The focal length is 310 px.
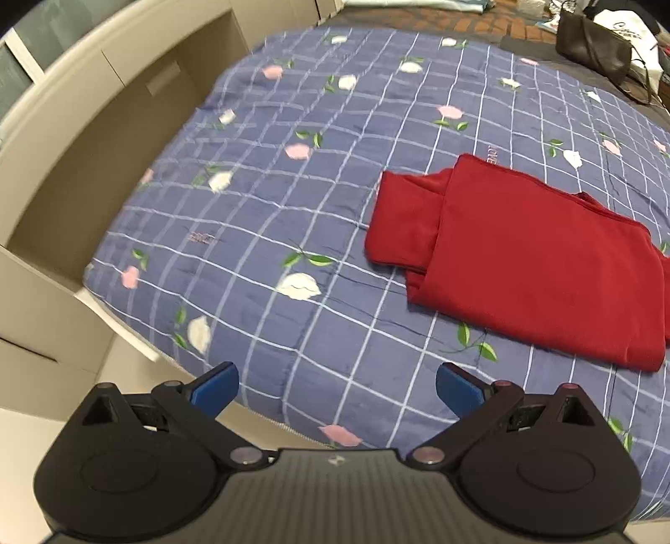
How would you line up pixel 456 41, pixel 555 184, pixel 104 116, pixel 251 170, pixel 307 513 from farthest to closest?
pixel 104 116
pixel 456 41
pixel 251 170
pixel 555 184
pixel 307 513

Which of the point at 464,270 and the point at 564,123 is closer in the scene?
the point at 464,270

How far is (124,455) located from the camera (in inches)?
1.97

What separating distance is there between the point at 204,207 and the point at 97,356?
3.510 ft

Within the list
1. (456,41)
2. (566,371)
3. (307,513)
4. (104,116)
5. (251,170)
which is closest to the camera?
(307,513)

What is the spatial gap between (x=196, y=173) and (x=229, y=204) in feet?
0.47

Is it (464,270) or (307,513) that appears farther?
(464,270)

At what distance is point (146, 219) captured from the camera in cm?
52.6

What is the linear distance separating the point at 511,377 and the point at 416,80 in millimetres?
627

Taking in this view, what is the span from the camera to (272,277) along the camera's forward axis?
423mm

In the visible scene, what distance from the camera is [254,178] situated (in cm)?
51.8

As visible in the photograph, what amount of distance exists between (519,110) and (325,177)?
44.1 cm

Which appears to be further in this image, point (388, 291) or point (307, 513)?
point (388, 291)

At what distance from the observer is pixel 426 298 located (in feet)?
1.15

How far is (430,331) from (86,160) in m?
1.68

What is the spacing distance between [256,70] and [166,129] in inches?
48.08

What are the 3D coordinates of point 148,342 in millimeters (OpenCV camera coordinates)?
(-324, 88, 458)

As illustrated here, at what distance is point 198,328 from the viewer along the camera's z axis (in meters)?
0.42

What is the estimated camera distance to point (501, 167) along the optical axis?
0.41 m

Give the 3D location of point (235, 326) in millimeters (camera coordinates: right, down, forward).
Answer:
(-139, 48, 405)

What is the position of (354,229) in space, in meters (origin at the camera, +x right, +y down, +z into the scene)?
(0.025, -0.087, 0.436)

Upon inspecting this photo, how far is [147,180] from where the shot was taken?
23.03 inches

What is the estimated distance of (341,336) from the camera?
378 millimetres
